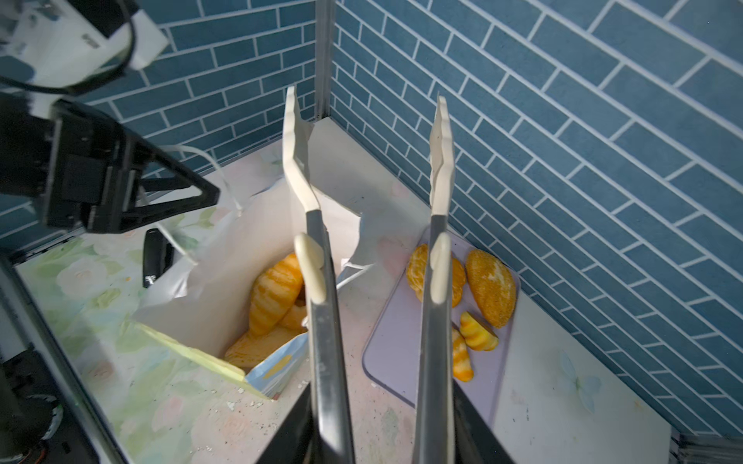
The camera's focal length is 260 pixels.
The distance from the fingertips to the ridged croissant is 13 in.
